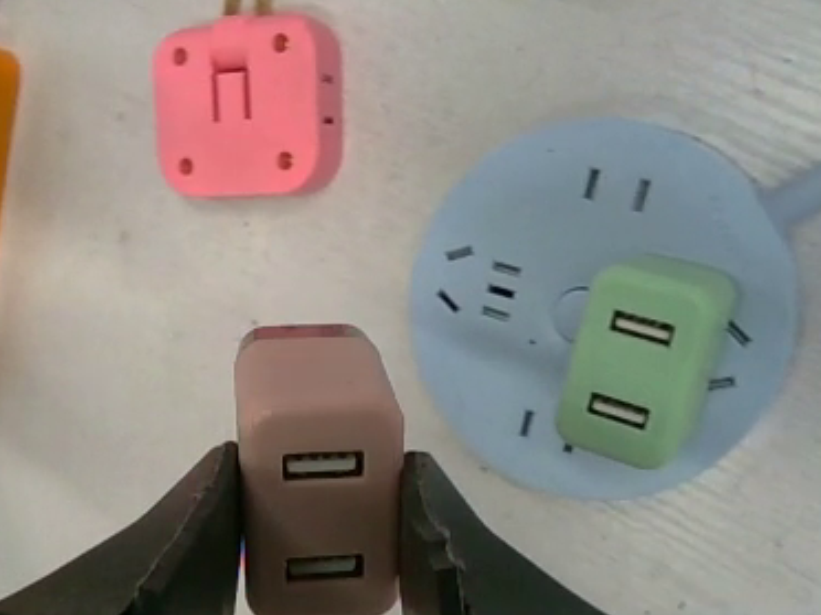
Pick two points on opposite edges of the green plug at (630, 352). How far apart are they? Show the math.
True size ≈ 2.8 cm
Endpoints: (577, 335), (709, 379)
Size in pixels = sqrt((709 - 577)^2 + (379 - 335)^2) = 139 px
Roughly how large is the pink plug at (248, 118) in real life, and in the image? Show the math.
True size ≈ 5.7 cm
Endpoints: (244, 15), (252, 195)
Size in pixels = sqrt((252 - 244)^2 + (195 - 15)^2) = 180 px
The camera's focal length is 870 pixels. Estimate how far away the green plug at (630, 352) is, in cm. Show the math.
Depth = focal length * true size / size in pixels = 870 * 2.8 / 139 = 17.5 cm
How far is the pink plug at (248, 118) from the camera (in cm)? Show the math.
Depth = focal length * true size / size in pixels = 870 * 5.7 / 180 = 27.6 cm
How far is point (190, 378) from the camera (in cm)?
32.9
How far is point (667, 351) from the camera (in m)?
0.17
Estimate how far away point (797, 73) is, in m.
0.22
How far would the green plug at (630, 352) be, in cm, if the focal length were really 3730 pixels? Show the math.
Depth = focal length * true size / size in pixels = 3730 * 2.8 / 139 = 75.1 cm
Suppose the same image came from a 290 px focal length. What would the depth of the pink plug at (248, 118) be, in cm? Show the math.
Depth = focal length * true size / size in pixels = 290 * 5.7 / 180 = 9.2 cm
